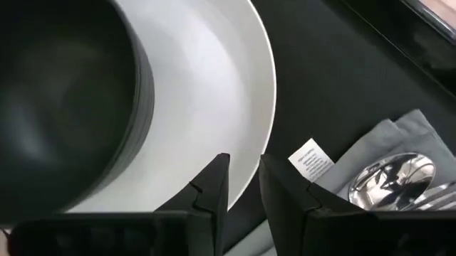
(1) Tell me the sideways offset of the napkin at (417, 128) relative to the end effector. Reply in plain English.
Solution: Probably 13.2 cm to the right.
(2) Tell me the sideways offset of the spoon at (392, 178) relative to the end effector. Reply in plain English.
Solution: Probably 11.1 cm to the right.
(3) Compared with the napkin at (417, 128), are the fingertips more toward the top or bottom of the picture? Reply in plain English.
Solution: The fingertips are nearer the bottom of the picture than the napkin at (417, 128).
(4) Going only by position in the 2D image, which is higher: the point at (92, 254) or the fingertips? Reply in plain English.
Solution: In the 2D image, the fingertips appear higher than the point at (92, 254).
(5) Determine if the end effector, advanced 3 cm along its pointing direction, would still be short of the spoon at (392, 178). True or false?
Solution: True.
